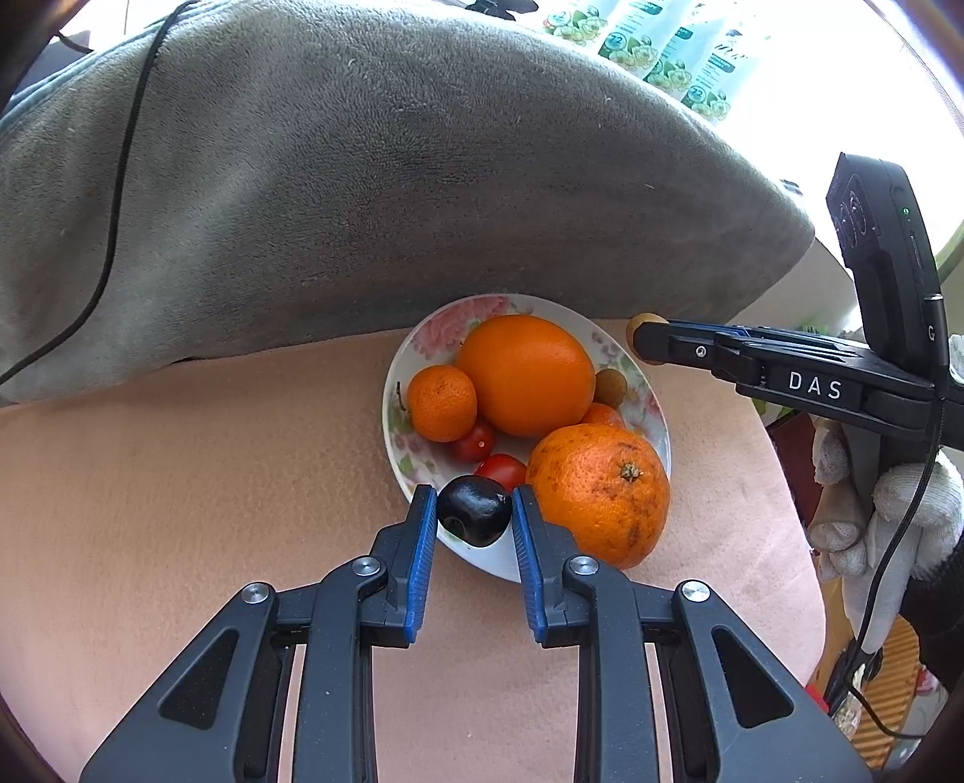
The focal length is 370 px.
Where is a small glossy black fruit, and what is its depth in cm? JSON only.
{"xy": [473, 506], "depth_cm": 11.2}
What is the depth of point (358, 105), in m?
0.09
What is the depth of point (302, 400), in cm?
18.8
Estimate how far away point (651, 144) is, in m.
0.13
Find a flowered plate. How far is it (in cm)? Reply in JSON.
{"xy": [416, 461], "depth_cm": 17.3}
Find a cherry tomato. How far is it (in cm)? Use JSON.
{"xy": [473, 447], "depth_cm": 18.6}
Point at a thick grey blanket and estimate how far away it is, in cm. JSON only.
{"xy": [336, 170], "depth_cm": 10.2}
